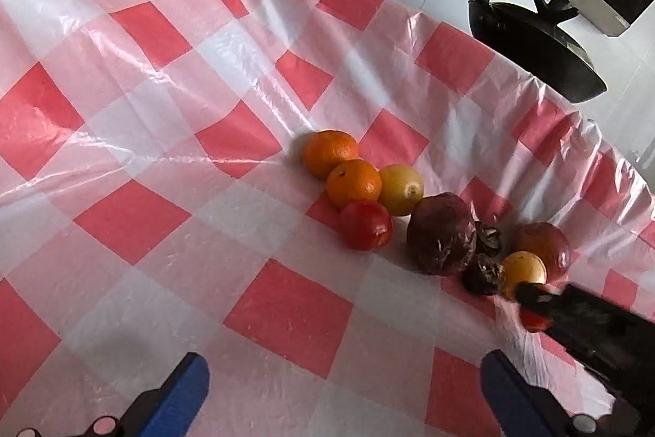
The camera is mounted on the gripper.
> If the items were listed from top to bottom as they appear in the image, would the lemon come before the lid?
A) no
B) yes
A
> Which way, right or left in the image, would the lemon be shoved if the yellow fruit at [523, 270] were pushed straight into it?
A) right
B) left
B
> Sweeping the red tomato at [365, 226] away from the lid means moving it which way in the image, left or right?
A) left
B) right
A
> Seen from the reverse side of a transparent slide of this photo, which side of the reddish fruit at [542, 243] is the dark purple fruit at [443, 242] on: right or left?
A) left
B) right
B
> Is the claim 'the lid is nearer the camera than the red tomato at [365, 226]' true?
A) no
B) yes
A
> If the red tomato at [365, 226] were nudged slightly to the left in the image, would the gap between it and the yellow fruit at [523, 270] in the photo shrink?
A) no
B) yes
A
